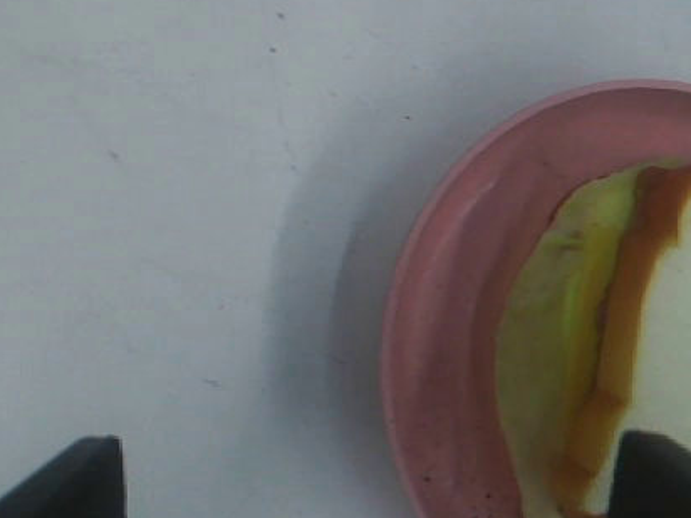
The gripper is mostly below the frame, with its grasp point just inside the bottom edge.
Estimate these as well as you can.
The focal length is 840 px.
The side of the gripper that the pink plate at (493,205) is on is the right.
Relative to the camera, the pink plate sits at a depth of 30.6 cm.
